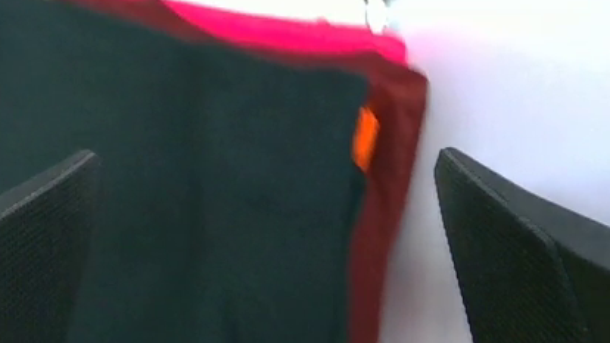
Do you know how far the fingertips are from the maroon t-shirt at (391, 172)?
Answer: 0.211 m.
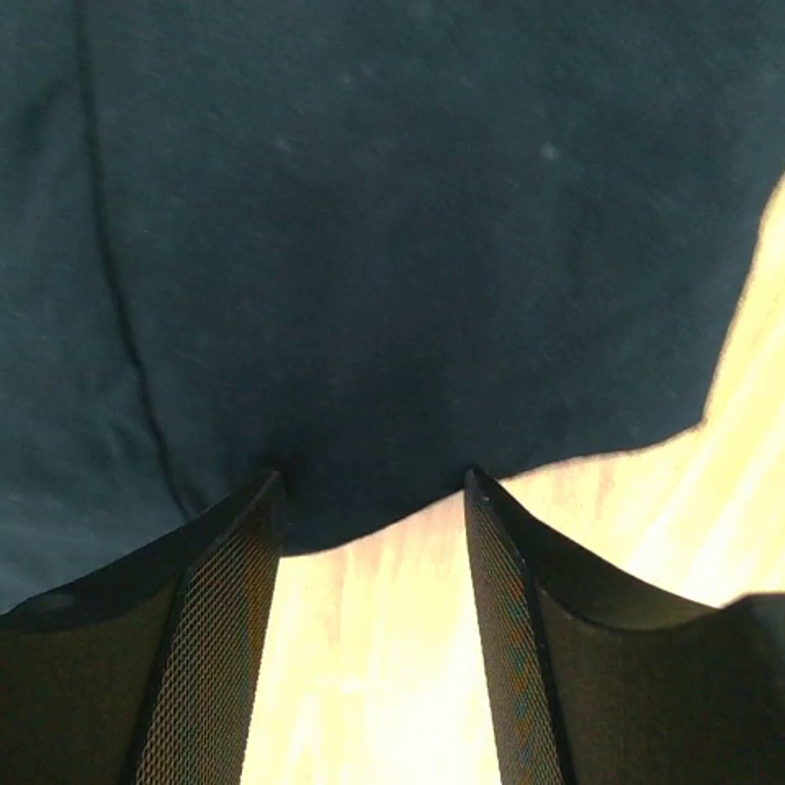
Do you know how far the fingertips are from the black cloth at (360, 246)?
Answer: 0.054 m.
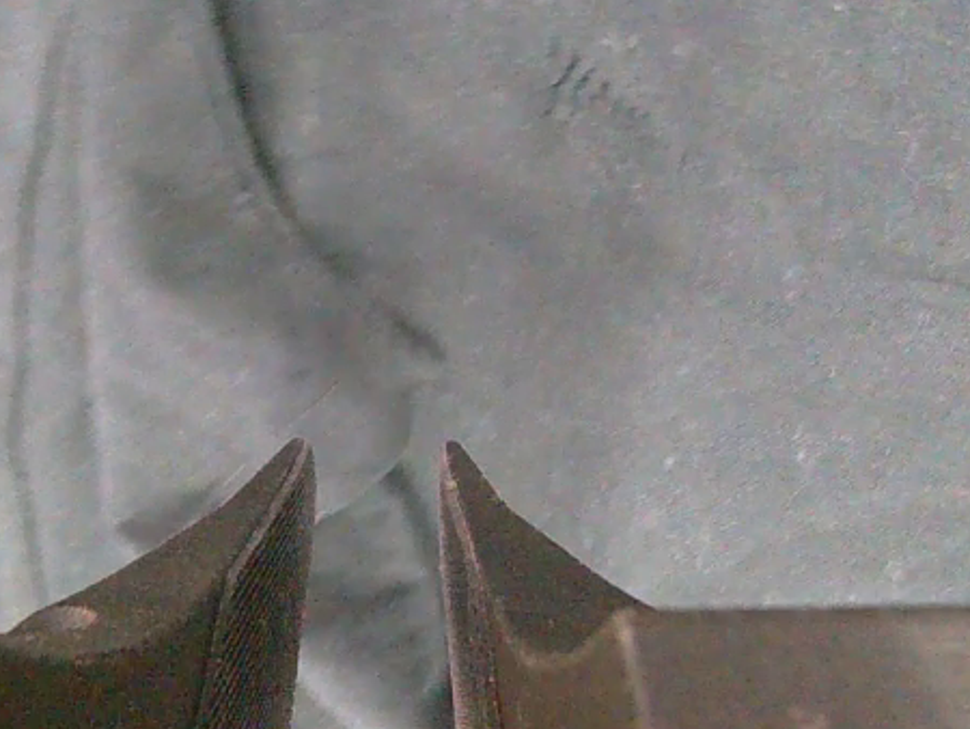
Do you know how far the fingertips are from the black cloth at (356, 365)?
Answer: 0.037 m.
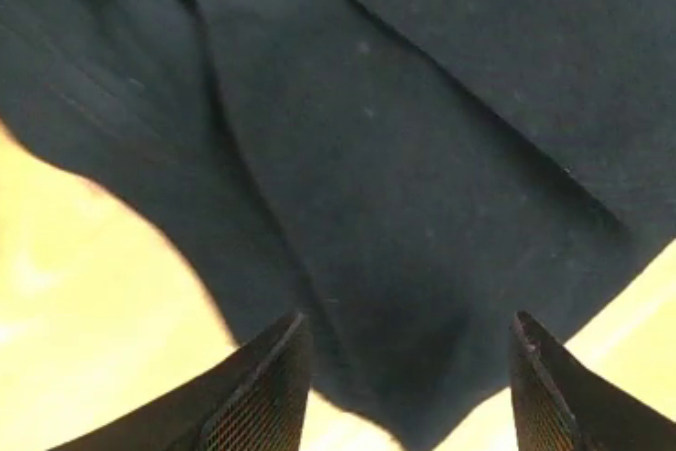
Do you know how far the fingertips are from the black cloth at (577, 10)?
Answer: 0.079 m.
